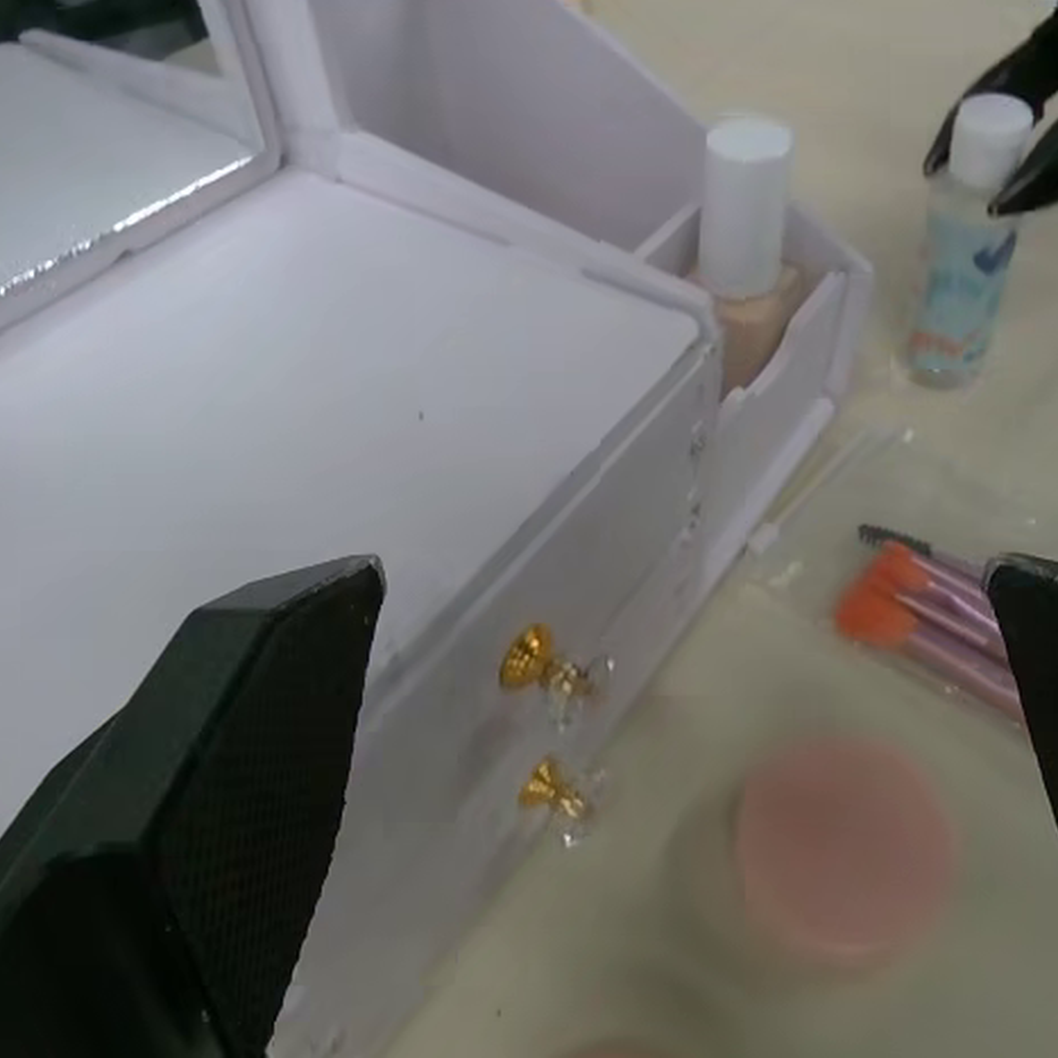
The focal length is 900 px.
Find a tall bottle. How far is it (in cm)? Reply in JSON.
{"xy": [970, 243], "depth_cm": 30.8}
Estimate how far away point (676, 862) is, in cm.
23.0
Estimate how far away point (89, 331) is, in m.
0.19
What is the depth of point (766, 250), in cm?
25.9
